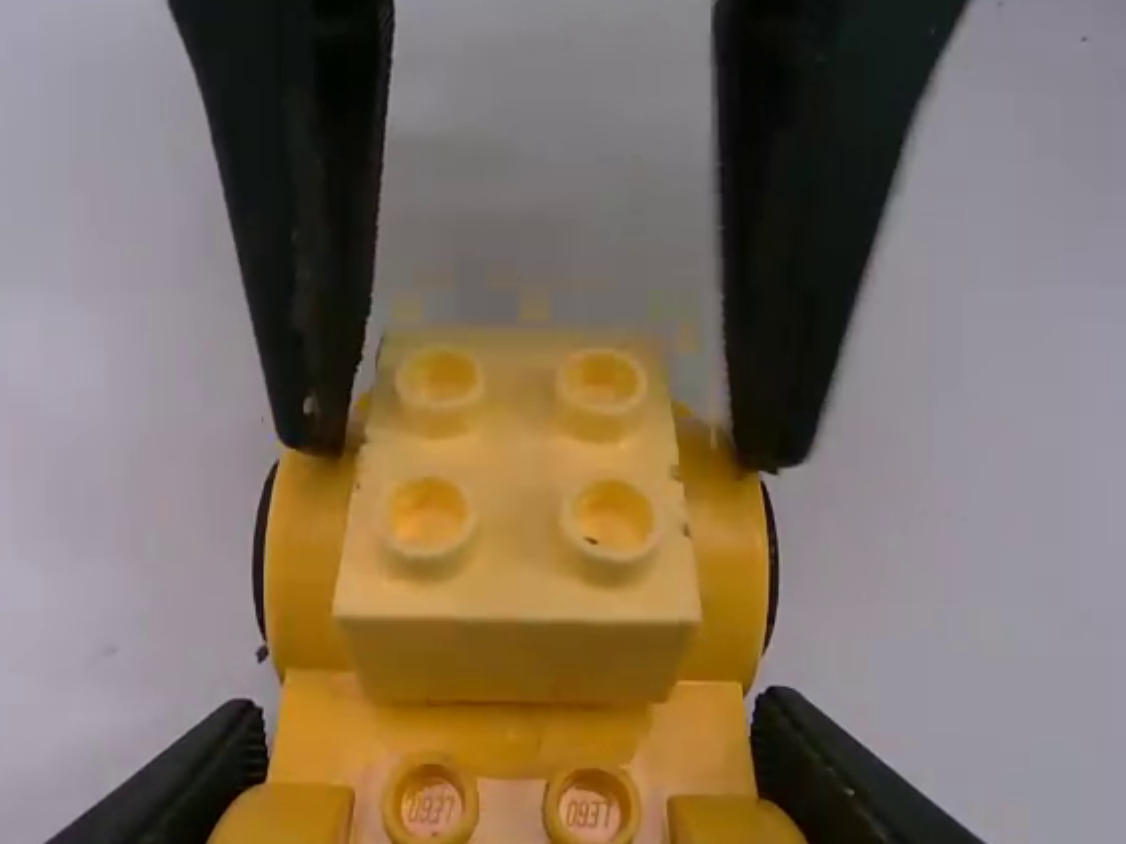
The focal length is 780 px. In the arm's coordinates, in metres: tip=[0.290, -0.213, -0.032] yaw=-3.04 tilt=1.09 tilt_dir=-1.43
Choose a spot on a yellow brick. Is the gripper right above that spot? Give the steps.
Yellow brick: pixel (518, 571)
Where the gripper would land: (508, 739)
Gap right in the picture ≈ 0.004 m
Gap up in the picture ≈ 0.006 m
Picture right, in the arm's axes = (cos(yaw), sin(yaw)) = (cos(-3.04), sin(-3.04)) = (-0.995, -0.101)
Picture up, in the arm's axes = (-sin(yaw), cos(yaw)) = (0.101, -0.995)
Move = gap right × picture right + gap up × picture up = 0.004 × (-0.995, -0.101) + 0.006 × (0.101, -0.995) = (-0.003, -0.006) m
Target = tip + move = (0.290, -0.213) + (-0.003, -0.006) = (0.287, -0.219) m
Length of the move = √((-0.003)² + (-0.006)²) = 0.007 m
Lined up (within 0.02 m)? 0.007 < 0.02, so yes
